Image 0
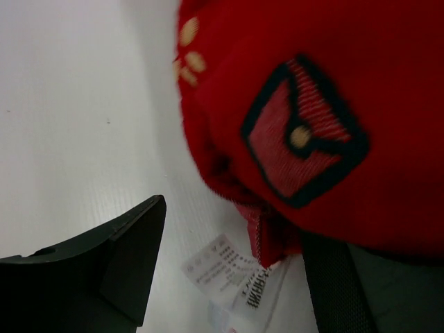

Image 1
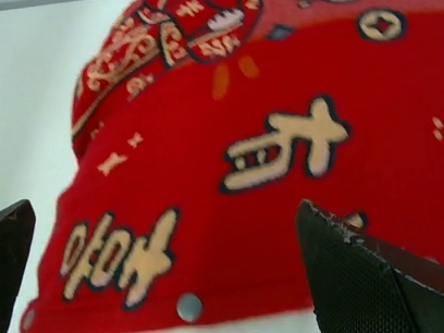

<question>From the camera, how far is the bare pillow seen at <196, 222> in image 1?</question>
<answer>about 25.6 cm</answer>
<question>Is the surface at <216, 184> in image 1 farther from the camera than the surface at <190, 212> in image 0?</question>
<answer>yes</answer>
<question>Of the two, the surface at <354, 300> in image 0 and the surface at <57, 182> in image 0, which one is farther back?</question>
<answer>the surface at <57, 182> in image 0</answer>
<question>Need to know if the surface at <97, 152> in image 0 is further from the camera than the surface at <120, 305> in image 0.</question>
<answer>yes</answer>
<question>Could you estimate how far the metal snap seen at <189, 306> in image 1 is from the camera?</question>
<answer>about 23.8 cm</answer>
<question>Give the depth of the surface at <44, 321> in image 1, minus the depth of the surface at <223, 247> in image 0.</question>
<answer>4.9 cm</answer>
